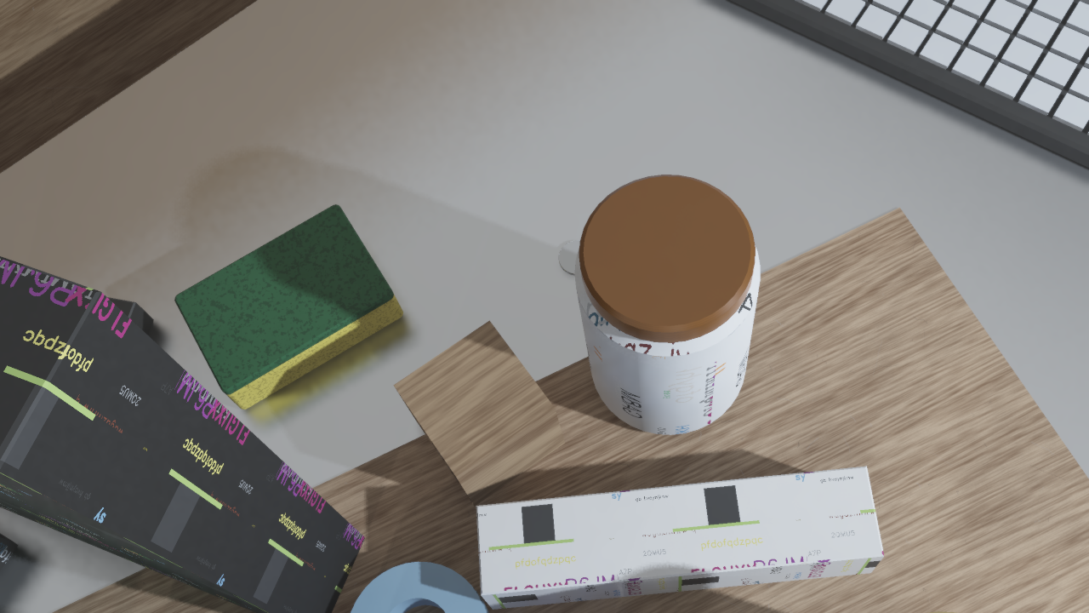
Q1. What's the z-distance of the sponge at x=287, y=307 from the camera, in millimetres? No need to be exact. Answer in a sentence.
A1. I'd estimate 601 millimetres.

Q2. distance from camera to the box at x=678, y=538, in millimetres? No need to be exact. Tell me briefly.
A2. 525 millimetres from the camera.

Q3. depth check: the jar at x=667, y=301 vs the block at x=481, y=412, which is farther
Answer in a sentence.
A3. The block is farther.

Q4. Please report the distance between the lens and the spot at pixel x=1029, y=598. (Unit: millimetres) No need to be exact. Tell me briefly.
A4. 537 millimetres from the camera.

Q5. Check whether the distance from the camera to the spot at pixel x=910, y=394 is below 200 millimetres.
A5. no

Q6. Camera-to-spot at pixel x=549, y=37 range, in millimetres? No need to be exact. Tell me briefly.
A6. 688 millimetres.

